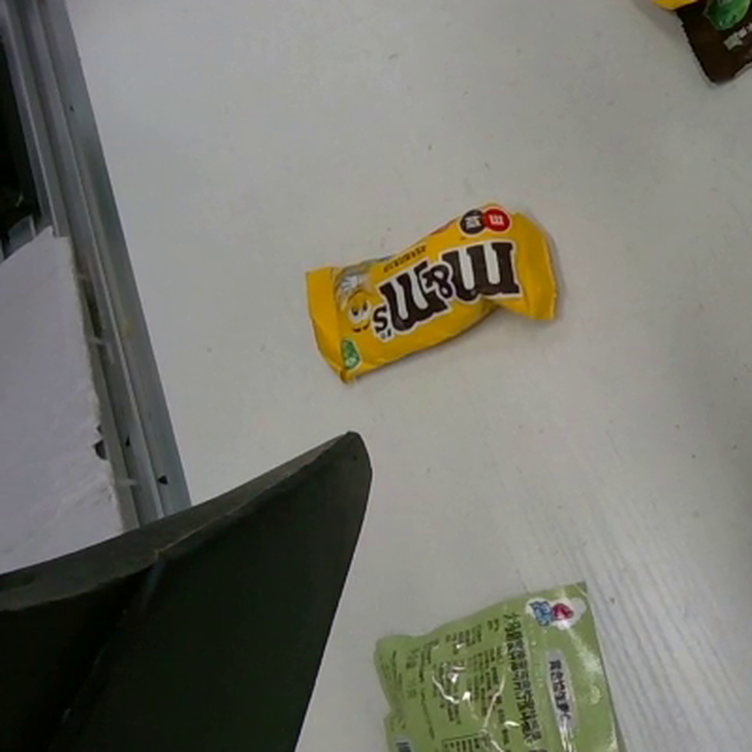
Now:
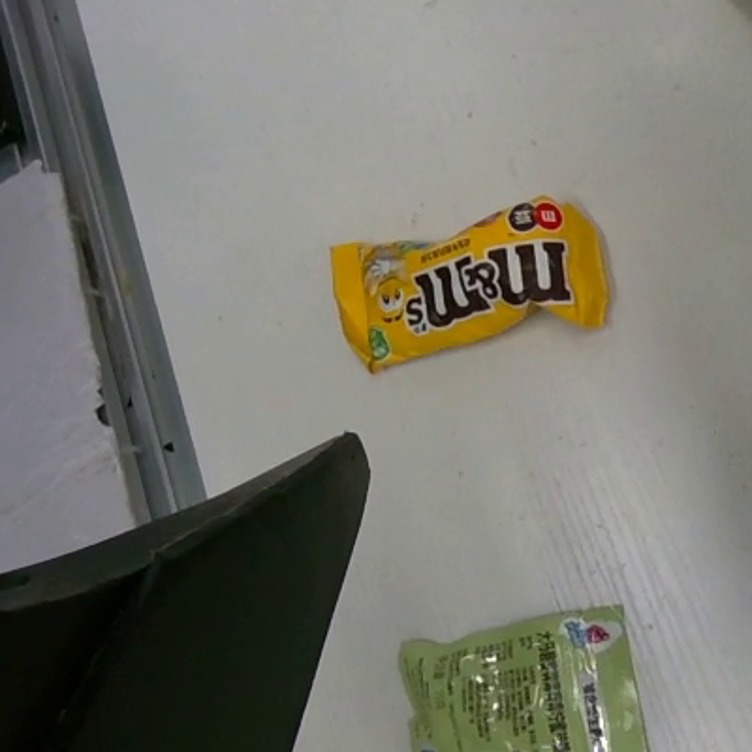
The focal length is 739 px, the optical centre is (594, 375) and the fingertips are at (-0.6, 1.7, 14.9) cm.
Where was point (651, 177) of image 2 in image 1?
[592, 183]
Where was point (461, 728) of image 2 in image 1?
[432, 714]
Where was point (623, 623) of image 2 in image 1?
[586, 599]
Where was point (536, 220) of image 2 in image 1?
[485, 224]
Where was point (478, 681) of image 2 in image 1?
[448, 667]
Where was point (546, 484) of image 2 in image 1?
[508, 472]
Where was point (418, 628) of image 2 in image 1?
[392, 625]
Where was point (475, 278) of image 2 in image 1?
[432, 280]
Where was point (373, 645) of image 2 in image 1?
[350, 648]
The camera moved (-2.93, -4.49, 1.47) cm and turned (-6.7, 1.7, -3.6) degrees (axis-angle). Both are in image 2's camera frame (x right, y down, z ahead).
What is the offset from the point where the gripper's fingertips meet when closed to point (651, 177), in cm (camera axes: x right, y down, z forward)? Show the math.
In image 1: (592, 183)
Lens distortion: small
With the camera's turn undone = (592, 183) rotated by (6.7, -1.7, 3.6) degrees = (585, 87)
Parallax in y = 87 - 177 = -90 px
Pixels from centre = 87 - 375 = -288 px
Depth = (focal length * move down - pixels from centre * move ahead) / parallax = (739 * (-4.49) - (-288) * 1.47) / (-90) = (-3318.11 - (-423.36)) / (-90) = -2894.75 / (-90) = 32.2 cm
Right of the camera = (x - centre x) * depth / focal length = (651 - 594) * 32.2 / 739 = 2.5 cm
Down from the camera = (y - centre y) * depth / focal length = (177 - 375) * 32.2 / 739 = -8.6 cm
Offset = (right, down, depth) - fingertips = (2.5, -8.6, 32.2) - (-0.6, 1.7, 14.9) = (3.1, -10.3, 17.3) cm
Is that point where the fingertips would close? no
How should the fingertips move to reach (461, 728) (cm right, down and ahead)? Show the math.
In image 1: (432, 714)
Lens distortion: small
With the camera's turn undone = (432, 714) rotated by (6.7, -1.7, 3.6) degrees = (399, 605)
Parallax in y = 605 - 728 = -123 px
Pixels from centre = 605 - 375 = 230 px
Depth = (focal length * move down - pixels from centre * move ahead) / parallax = (739 * (-4.49) - 230 * 1.47) / (-123) = (-3318.11 - 338.1) / (-123) = -3656.21 / (-123) = 29.7 cm
Right of the camera: about -5.4 cm
Down from the camera: about 14.4 cm
Offset = (right, down, depth) - fingertips = (-5.4, 14.4, 29.7) - (-0.6, 1.7, 14.9) = (-4.8, 12.7, 14.8) cm
Is that point where the fingertips would close? no
